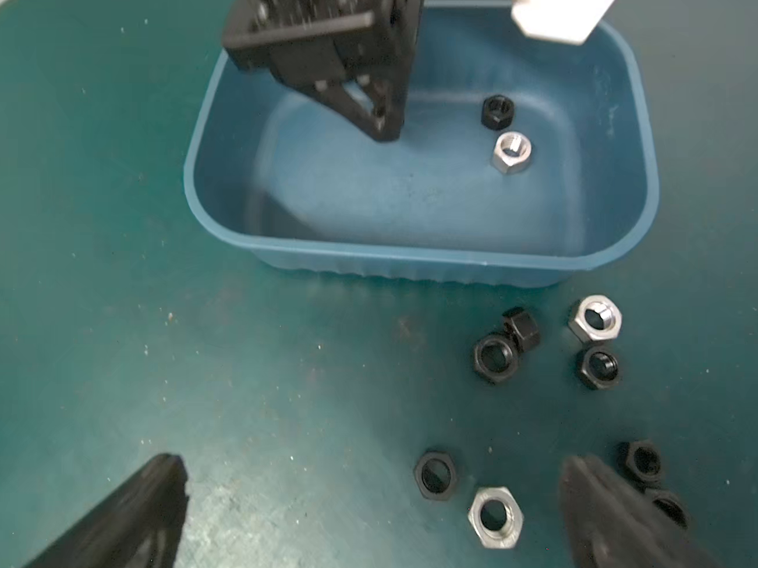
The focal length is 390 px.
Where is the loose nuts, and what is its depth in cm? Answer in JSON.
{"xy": [493, 353], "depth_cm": 23.2}
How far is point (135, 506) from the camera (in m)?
0.077
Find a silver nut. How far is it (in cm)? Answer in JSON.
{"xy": [511, 152], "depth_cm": 28.4}
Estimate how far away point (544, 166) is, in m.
0.280
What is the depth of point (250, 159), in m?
0.285
